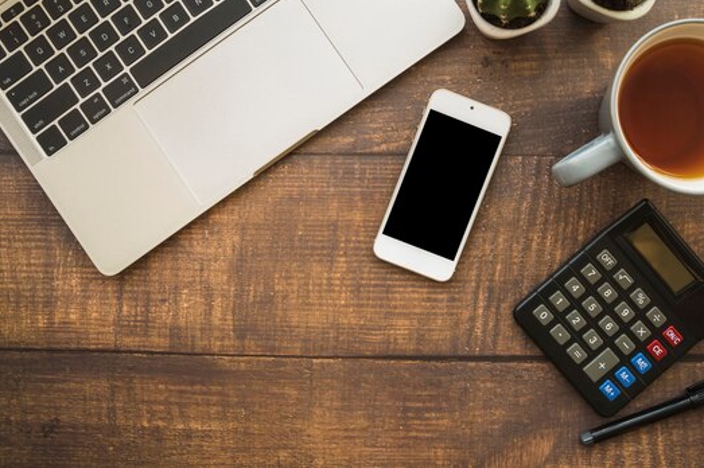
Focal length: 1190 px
<question>From where this photo was taken, how far away is the black pen at (677, 404)? In millimetres, please. Reply in plain English.</question>
<answer>It's about 802 millimetres away.</answer>
<question>Q: distance between the calculator at (625, 309) and the black pen at (677, 404)? In millimetres, please. Reply in plain English.</question>
<answer>Around 74 millimetres.</answer>
<question>Find the depth of the smartphone at (442, 184). In millimetres, please. Reply in plain English.</question>
<answer>The camera is 804 millimetres from the smartphone at (442, 184).</answer>
<question>distance camera the laptop key at (190, 39)
In millimetres, please. Reply in plain English.</question>
<answer>About 780 millimetres from the camera.</answer>
<question>In this picture, how far from the camera is the calculator at (625, 309)? In millimetres, please. Reply in plain English.</question>
<answer>799 millimetres.</answer>
